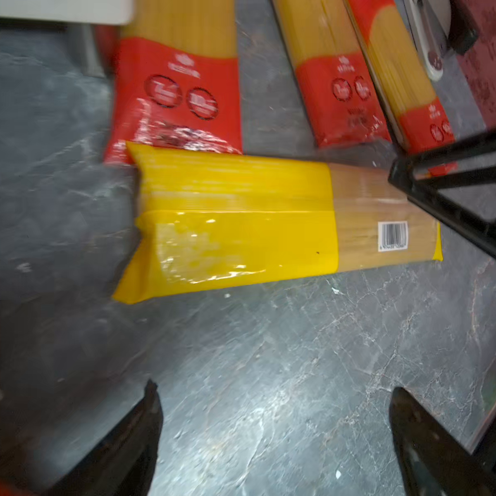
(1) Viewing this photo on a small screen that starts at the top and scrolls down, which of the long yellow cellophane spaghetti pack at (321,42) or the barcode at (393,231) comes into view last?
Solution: the barcode
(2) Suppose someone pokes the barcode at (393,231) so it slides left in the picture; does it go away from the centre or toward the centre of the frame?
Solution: toward the centre
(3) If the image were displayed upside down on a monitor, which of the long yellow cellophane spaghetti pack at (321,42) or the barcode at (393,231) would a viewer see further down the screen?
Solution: the long yellow cellophane spaghetti pack
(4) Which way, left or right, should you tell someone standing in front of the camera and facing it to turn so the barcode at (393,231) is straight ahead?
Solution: left
